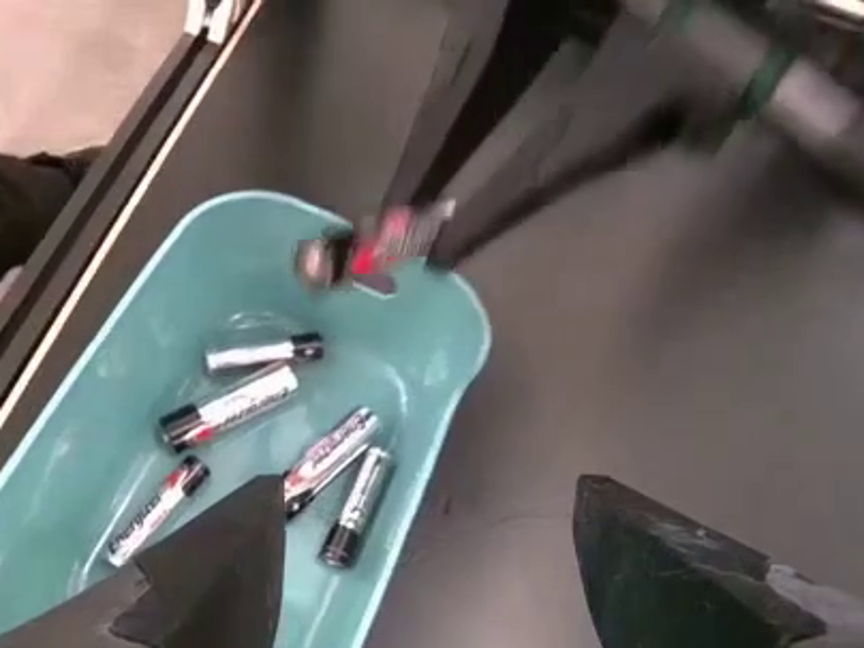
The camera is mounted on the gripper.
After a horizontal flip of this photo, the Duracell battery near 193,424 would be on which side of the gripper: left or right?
Right
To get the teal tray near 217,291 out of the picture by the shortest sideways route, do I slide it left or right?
Left
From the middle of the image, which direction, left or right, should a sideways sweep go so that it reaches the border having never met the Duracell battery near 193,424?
Right
